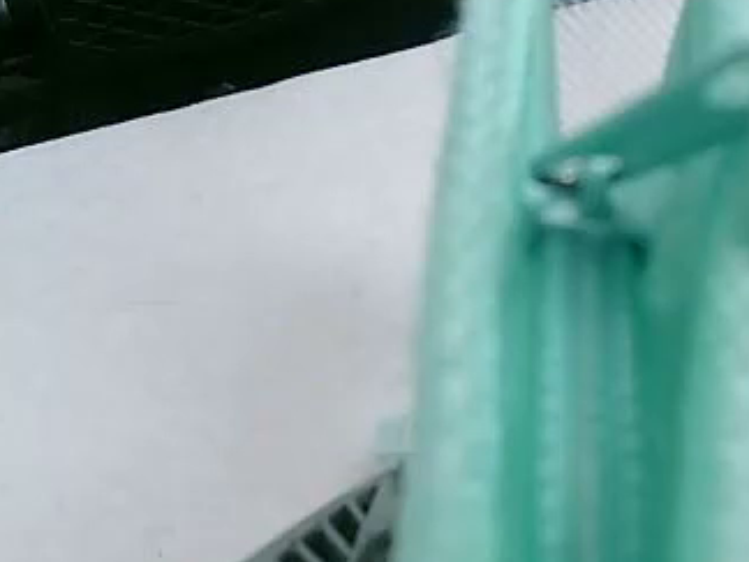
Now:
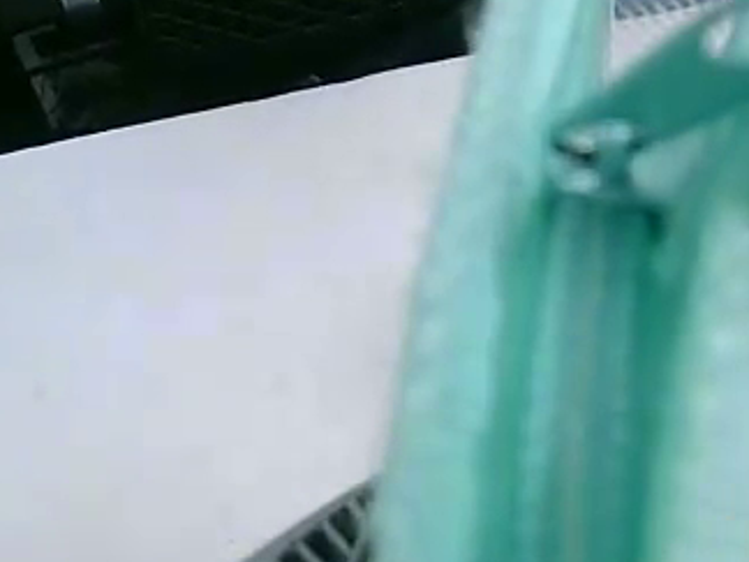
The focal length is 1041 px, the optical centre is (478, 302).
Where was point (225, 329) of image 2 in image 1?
[154, 341]
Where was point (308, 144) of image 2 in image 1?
[230, 151]
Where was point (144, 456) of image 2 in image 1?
[78, 474]
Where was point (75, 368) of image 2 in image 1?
[2, 390]
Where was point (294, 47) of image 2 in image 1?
[213, 53]
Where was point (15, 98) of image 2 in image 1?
out of view
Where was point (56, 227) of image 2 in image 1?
out of view
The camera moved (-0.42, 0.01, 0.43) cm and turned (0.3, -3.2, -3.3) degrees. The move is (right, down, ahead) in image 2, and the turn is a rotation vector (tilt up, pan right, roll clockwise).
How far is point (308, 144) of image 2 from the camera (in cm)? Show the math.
Same point in image 1: (230, 151)
Lens distortion: small
With the camera's turn undone = (230, 151) rotated by (-0.3, 3.2, 3.3) degrees = (300, 146)
Shift in x = 300 - 308 = -8 px, too small to triangulate
Depth: about 44.5 cm
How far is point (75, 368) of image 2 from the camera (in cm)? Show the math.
Same point in image 1: (2, 390)
Lens distortion: small
With the camera's turn undone = (2, 390) rotated by (-0.3, 3.2, 3.3) degrees = (66, 368)
Shift in x = 66 - 75 = -9 px, too small to triangulate
Depth: about 35.4 cm
